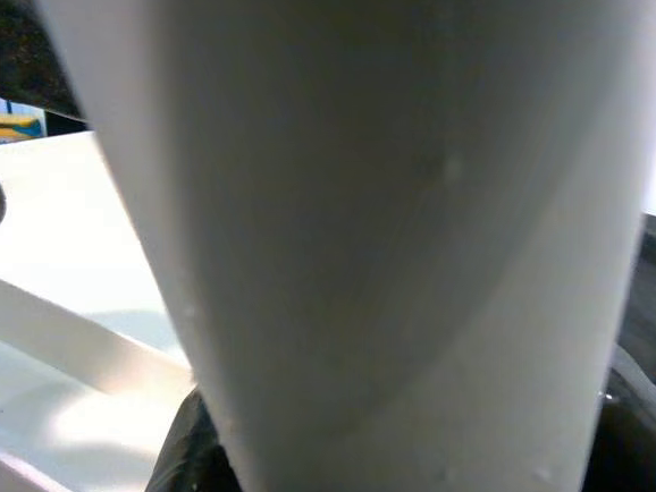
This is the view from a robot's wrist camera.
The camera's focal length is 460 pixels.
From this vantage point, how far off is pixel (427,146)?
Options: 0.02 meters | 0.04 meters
0.04 meters
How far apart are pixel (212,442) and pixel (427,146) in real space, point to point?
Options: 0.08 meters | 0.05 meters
0.05 meters
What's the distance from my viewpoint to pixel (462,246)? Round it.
0.05 meters.
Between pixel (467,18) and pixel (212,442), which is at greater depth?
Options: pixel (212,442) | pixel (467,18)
pixel (212,442)
